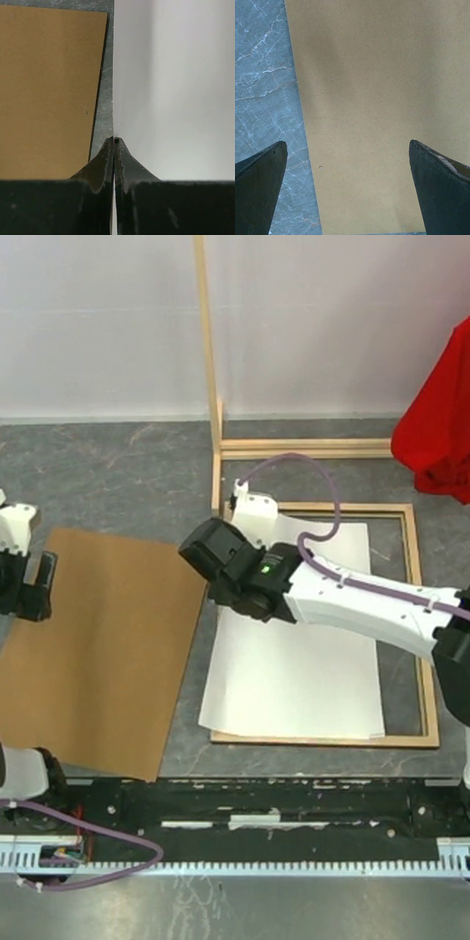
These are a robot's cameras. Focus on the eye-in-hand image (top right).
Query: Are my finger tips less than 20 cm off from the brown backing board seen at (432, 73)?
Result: Yes
